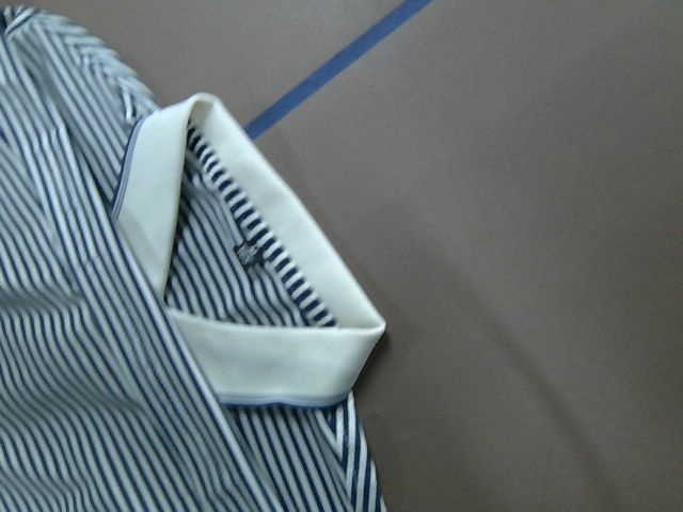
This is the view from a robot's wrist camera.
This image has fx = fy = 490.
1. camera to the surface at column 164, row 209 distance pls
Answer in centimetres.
Approx. 26.0 cm
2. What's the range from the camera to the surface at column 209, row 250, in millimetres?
Approx. 260 mm
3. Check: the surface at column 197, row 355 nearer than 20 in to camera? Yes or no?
Yes
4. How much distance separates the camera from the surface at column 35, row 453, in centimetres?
Approx. 26.7 cm
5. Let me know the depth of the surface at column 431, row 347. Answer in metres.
Approx. 0.236 m
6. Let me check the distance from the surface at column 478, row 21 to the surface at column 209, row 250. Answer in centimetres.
Approx. 18.0 cm
